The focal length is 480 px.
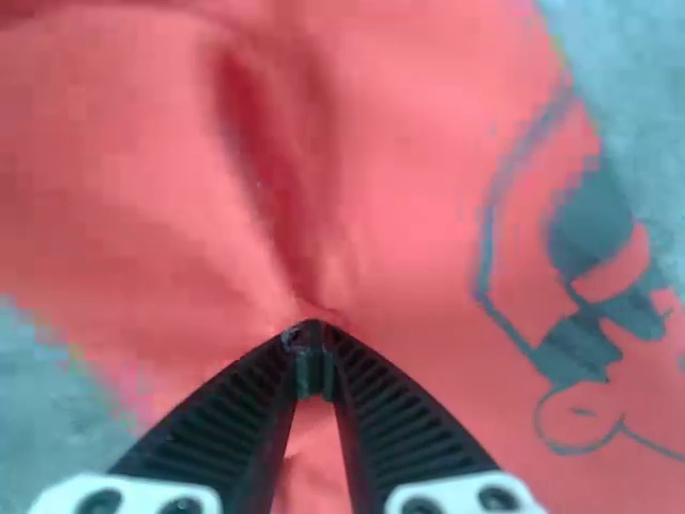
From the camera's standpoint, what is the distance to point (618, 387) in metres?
0.136

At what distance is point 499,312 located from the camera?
12.7cm

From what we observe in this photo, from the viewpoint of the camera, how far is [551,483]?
151 millimetres

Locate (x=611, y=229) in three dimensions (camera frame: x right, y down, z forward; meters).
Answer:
(0.065, -0.007, 0.121)

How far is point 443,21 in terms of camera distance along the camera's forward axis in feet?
0.327

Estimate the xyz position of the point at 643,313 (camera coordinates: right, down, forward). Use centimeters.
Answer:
(7.8, 1.5, 13.0)

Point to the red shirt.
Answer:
[406,161]

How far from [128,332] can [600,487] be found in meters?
0.149

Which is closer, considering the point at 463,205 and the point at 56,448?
the point at 463,205

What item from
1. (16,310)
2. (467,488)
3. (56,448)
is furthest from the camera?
(56,448)

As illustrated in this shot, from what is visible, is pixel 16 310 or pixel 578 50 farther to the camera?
pixel 16 310

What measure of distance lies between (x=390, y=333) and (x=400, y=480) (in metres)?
0.053

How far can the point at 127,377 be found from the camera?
0.136 m

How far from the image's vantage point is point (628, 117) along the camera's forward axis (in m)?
0.109

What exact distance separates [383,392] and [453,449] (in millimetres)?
20

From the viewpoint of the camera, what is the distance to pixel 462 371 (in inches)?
5.32

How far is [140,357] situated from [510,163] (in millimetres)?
109

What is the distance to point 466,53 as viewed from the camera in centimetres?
10.2
